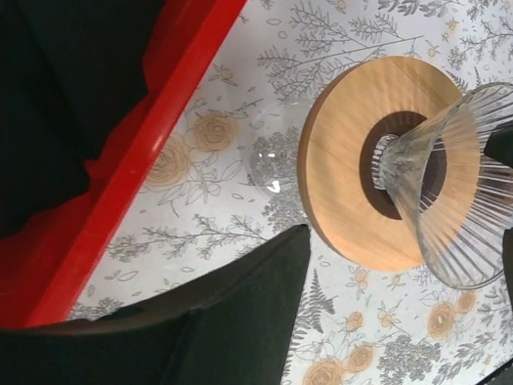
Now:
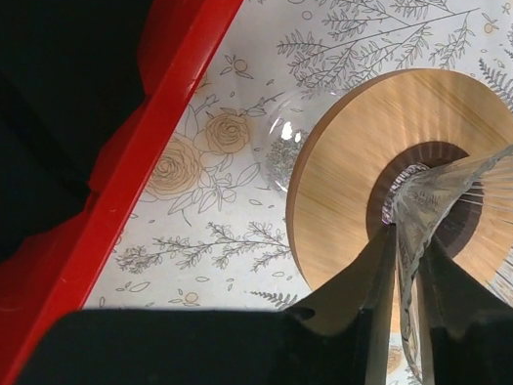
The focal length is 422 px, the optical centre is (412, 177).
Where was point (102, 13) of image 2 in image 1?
[124, 14]
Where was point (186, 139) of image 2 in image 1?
[177, 136]
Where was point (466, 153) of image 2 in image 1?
[427, 117]
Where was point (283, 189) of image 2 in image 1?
[262, 185]
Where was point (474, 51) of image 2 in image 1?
hidden
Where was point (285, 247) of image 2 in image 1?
[264, 240]
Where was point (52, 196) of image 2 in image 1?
[65, 172]
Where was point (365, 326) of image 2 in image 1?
on the gripper
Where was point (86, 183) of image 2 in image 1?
[95, 162]
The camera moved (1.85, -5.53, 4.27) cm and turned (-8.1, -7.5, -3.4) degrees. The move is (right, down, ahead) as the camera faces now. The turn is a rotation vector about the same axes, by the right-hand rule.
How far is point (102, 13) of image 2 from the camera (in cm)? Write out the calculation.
Same point in image 1: (124, 14)
Lens distortion: too large to triangulate
Depth by eye ≈ 18.6 cm
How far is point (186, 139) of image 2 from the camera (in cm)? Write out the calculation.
Same point in image 1: (177, 136)
Lens distortion: small
With the camera's turn undone = (177, 136) rotated by (8.1, 7.5, 3.4) degrees = (244, 67)
Disparity in y = 67 − 139 = -72 px
Pixels from centre = 67 − 177 = -110 px
Depth = (focal length × move down − pixels from centre × move ahead) ÷ disparity = (422 × (-5.53) − (-110) × 4.27) ÷ (-72) = (-2333.66 − (-469.7)) ÷ (-72) = -1863.96 ÷ (-72) = 25.9 cm
